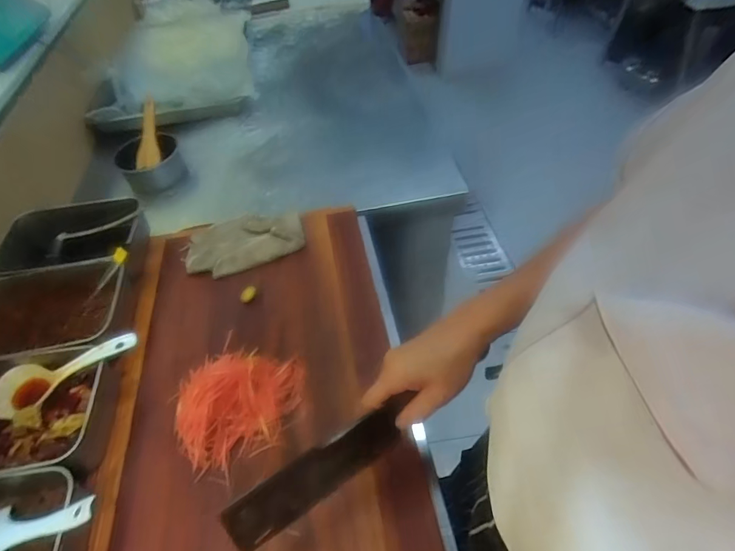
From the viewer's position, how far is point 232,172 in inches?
35.75

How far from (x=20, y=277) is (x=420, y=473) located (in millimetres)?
614

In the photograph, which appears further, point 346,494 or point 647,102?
point 647,102

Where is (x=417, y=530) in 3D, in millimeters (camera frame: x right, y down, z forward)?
(51, 269, 468)

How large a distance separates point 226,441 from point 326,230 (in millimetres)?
350

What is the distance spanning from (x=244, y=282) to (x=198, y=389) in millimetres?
203

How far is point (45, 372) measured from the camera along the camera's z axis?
0.515 metres

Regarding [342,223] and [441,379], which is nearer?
[441,379]

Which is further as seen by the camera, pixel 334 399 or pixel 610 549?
pixel 334 399

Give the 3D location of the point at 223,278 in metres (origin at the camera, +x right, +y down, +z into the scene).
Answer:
(-0.223, 0.005, 0.661)

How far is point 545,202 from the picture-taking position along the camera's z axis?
1188 millimetres

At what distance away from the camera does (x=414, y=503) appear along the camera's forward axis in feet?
1.579

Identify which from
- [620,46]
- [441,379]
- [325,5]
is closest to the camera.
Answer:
[441,379]

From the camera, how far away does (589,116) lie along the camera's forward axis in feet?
3.636

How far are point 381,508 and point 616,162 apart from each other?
1.032 metres

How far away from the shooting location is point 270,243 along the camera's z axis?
26.62 inches

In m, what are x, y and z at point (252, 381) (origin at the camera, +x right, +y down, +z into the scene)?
(-0.141, 0.130, 0.526)

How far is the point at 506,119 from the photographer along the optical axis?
1.239 meters

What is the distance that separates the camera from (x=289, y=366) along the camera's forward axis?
1.844 ft

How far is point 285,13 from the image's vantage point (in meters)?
0.866

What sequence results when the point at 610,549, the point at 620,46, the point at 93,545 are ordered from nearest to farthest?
the point at 610,549 → the point at 93,545 → the point at 620,46

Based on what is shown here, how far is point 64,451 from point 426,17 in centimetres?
103.7

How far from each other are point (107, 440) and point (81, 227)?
36.4 cm
